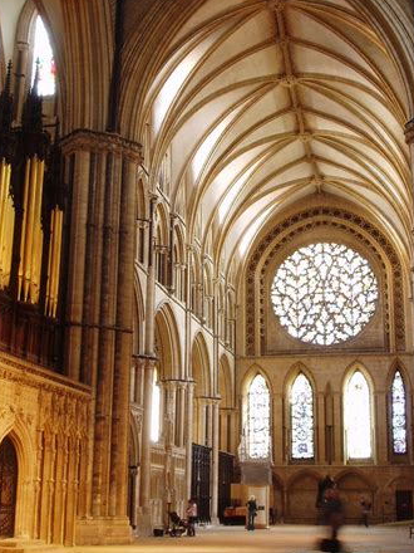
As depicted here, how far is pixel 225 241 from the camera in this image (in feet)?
128

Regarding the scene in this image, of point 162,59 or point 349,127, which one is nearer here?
point 162,59

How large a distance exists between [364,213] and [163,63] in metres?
19.8

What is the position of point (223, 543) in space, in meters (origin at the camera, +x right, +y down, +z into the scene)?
(0.38, 6.05, 20.28)

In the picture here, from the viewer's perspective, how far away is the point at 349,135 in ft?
109

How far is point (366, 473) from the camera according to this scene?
38.4 m

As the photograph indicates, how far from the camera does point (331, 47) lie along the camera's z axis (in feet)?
89.2

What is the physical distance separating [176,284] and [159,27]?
11181 mm

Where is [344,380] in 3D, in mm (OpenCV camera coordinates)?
(6154, 4628, 39748)

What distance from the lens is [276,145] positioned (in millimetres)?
35234

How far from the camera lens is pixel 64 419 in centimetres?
1870

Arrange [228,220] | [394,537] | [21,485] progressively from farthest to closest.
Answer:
[228,220] → [394,537] → [21,485]

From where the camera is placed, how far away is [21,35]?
24.0 m

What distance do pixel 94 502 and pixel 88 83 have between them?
399 inches

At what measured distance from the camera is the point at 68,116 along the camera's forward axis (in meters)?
22.1

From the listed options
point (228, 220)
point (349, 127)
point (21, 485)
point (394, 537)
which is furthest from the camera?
point (228, 220)

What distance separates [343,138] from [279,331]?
10955 mm

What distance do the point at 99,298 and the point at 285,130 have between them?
15837mm

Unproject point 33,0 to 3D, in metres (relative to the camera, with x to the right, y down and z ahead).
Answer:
(-4.52, -7.16, 22.60)

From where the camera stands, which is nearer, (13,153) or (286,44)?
(13,153)

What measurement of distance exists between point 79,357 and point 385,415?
21768mm

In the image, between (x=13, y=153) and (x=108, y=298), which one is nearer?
(x=13, y=153)

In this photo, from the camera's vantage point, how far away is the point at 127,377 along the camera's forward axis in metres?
20.9
